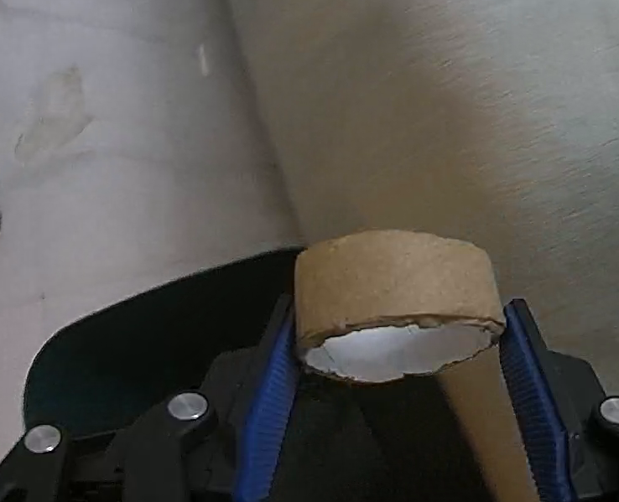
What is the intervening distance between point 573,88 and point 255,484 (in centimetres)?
16.5

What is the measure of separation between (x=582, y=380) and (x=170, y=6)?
85.2 cm

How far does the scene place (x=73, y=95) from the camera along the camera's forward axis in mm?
687

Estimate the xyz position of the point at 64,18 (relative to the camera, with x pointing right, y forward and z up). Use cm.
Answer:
(-44.0, 75.1, 37.3)

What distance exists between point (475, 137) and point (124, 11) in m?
0.772

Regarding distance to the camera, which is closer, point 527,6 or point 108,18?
point 527,6

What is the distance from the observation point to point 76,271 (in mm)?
580

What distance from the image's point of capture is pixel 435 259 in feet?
0.330

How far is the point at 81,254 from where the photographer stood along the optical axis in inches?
23.23

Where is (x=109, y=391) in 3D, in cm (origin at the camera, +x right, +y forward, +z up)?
(-13.1, 30.9, -9.3)

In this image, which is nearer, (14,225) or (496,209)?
(496,209)

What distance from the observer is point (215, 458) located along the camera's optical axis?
77mm

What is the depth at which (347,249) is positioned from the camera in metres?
0.104

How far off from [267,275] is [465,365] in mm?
125

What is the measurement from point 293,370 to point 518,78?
137 mm

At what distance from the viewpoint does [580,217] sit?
0.151 metres

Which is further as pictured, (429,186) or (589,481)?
(429,186)

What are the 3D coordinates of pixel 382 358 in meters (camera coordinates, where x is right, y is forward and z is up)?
(0.018, 0.134, -0.029)

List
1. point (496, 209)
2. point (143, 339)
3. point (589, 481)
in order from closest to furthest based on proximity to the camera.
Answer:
point (589, 481) < point (496, 209) < point (143, 339)

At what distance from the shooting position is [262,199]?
62.6cm

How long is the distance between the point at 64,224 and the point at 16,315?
0.432 ft

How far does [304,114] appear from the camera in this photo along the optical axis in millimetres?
362

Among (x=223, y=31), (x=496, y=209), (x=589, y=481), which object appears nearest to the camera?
(x=589, y=481)
